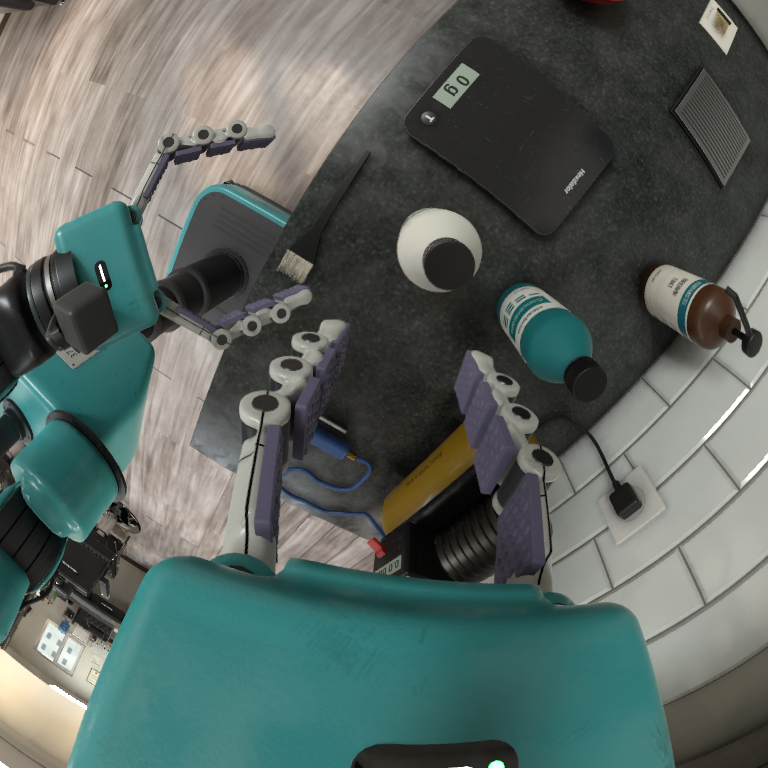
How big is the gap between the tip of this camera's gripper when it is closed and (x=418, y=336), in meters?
0.306

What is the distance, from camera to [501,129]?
11.54 inches

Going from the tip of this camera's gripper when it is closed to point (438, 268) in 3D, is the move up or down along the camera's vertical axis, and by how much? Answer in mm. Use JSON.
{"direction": "up", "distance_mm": 70}

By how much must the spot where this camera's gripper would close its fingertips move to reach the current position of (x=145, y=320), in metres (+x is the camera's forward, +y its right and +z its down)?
(0.021, -0.153, -0.034)

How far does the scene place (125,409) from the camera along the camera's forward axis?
0.428 metres

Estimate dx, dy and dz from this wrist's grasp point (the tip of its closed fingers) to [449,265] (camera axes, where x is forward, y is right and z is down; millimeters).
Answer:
(58, 33, -71)

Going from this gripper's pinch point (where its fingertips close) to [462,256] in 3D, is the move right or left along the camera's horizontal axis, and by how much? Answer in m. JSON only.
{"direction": "right", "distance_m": 0.041}

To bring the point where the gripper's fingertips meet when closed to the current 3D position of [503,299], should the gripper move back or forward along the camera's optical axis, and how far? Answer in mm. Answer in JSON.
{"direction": "forward", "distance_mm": 246}

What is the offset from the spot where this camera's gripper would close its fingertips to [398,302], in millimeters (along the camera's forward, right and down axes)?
(277, 10, -99)

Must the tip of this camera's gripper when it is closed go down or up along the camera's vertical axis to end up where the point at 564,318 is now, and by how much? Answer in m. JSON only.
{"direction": "up", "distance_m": 0.056}

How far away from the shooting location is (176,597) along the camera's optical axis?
3.1 centimetres

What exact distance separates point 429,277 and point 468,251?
0.031m

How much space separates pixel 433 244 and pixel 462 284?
0.106 feet

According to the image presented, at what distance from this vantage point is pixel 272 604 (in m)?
0.035

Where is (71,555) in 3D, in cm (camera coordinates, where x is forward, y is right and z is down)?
(166.1, -248.4, 136.3)

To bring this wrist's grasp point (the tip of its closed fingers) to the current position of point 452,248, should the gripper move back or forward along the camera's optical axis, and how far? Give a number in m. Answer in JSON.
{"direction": "forward", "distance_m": 0.053}

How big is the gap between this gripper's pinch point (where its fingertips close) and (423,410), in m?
0.362

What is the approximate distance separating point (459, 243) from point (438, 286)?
0.032 metres

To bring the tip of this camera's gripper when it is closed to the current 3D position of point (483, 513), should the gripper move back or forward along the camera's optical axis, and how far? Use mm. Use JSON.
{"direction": "forward", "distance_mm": 190}

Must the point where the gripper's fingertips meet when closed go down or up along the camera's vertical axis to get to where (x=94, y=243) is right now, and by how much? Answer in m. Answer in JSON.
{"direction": "up", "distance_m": 0.076}
